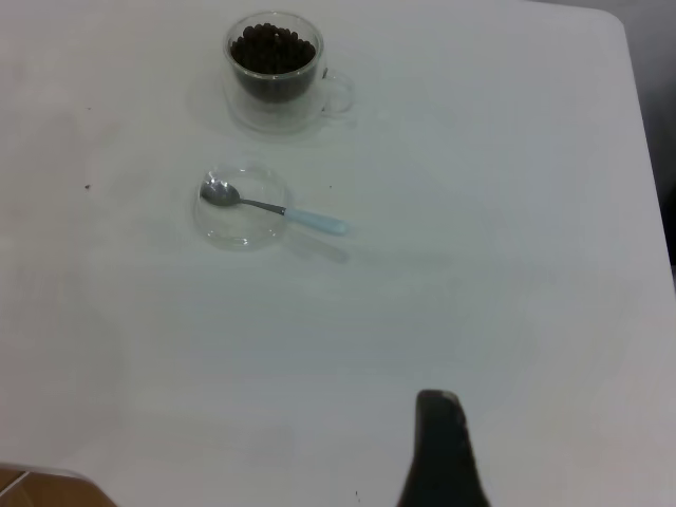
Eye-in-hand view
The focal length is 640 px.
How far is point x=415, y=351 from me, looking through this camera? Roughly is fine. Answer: Roughly 50cm from the viewpoint.
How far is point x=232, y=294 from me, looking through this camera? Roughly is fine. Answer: Roughly 52cm from the viewpoint.
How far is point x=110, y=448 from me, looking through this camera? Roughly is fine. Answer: Roughly 45cm from the viewpoint.
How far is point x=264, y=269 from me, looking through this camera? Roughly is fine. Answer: Roughly 53cm from the viewpoint.
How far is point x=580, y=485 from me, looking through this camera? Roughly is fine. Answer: Roughly 45cm from the viewpoint.
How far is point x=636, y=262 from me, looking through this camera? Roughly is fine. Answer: Roughly 55cm from the viewpoint.
